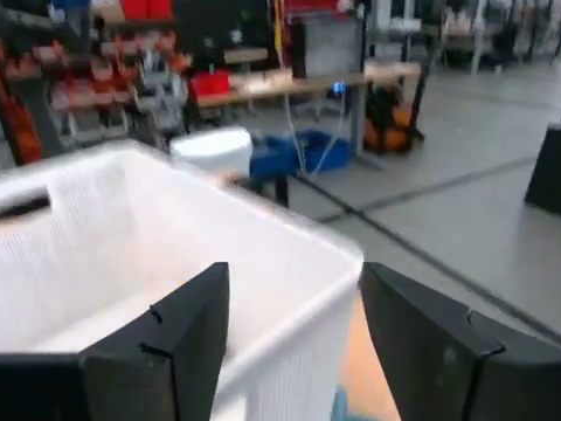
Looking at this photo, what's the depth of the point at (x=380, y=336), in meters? 0.094
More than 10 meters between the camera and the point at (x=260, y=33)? nope
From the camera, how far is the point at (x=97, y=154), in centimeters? 44.6
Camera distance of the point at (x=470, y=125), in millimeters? 4220
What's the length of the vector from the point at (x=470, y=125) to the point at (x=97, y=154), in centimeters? 449.3
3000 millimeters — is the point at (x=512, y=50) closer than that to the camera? nope
